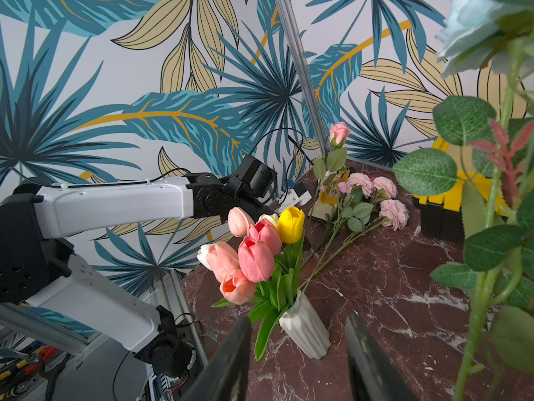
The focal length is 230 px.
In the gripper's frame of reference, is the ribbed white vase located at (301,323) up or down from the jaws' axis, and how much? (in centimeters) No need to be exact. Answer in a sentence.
The gripper should go 24 cm down.

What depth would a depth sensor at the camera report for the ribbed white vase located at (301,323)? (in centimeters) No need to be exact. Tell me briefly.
About 35 cm.

